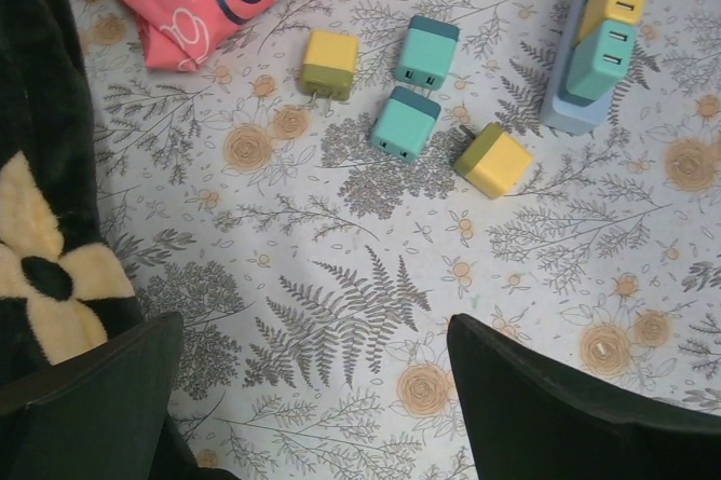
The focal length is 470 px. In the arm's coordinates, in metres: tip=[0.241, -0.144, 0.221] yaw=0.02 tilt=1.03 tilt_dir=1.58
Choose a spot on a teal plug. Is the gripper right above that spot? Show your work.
Teal plug: pixel (601, 56)
Going straight down, the gripper lands at: (316, 330)
Offset right in the picture ≈ 0.195 m
Offset up in the picture ≈ 0.184 m
Picture right, in the arm's axes = (cos(yaw), sin(yaw)) = (cos(0.02), sin(0.02)) = (1.000, 0.020)
Picture up, in the arm's axes = (-sin(yaw), cos(yaw)) = (-0.020, 1.000)
Move = offset right × picture right + offset up × picture up = 0.195 × (1.000, 0.020) + 0.184 × (-0.020, 1.000) = (0.191, 0.188) m
Target = tip + move = (0.241, -0.144) + (0.191, 0.188) = (0.432, 0.044) m
Length of the move = √(0.191² + 0.188²) = 0.268 m
Lined up (within 0.02 m)? 0.268 ≥ 0.02, so no
